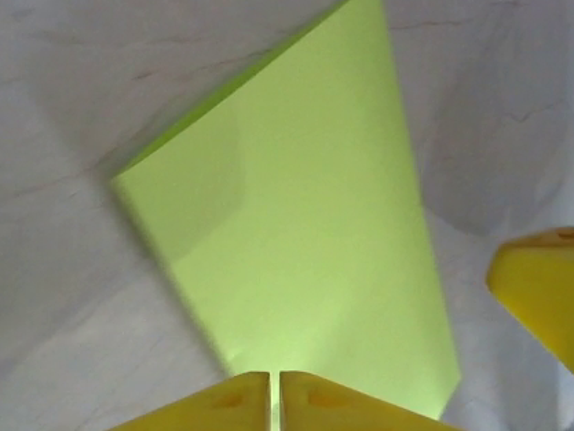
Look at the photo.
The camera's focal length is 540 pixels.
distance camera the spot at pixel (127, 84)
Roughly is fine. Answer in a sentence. The spot at pixel (127, 84) is at a depth of 11 centimetres.
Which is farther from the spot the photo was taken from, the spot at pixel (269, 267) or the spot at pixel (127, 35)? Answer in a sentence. Between the spot at pixel (127, 35) and the spot at pixel (269, 267), the one that lies farther from the camera is the spot at pixel (269, 267).
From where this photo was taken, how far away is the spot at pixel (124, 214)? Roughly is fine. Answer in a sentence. The estimated depth of the spot at pixel (124, 214) from the camera is 11 centimetres.
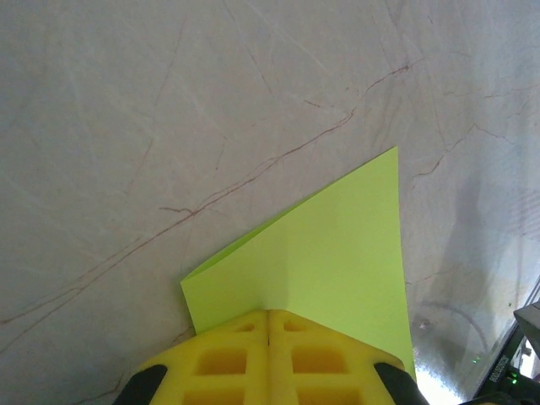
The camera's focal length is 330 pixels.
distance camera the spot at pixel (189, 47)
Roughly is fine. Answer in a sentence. The spot at pixel (189, 47) is at a depth of 6 centimetres.
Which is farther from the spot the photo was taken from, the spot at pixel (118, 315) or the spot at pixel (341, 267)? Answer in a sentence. Between the spot at pixel (341, 267) and the spot at pixel (118, 315), the one that lies farther from the camera is the spot at pixel (341, 267).
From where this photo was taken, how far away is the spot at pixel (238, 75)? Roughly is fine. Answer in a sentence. The estimated depth of the spot at pixel (238, 75) from the camera is 7 centimetres.
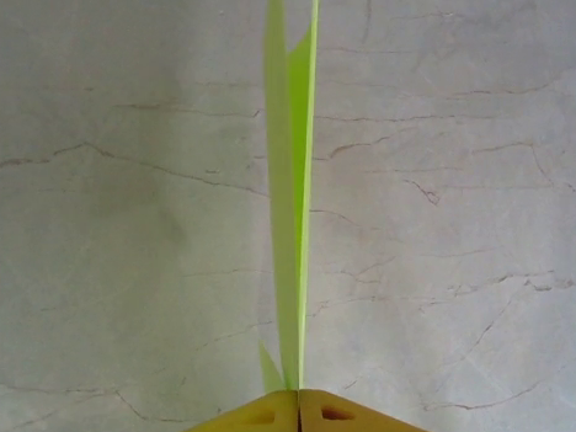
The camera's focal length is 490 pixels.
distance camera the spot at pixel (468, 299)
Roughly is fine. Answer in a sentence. The spot at pixel (468, 299) is at a depth of 23 centimetres.
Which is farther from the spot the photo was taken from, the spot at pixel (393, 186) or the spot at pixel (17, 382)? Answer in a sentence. Between the spot at pixel (17, 382) and the spot at pixel (393, 186), the one that lies farther from the camera is the spot at pixel (393, 186).
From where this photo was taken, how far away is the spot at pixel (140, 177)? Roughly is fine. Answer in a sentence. The estimated depth of the spot at pixel (140, 177) from the camera is 16 centimetres.
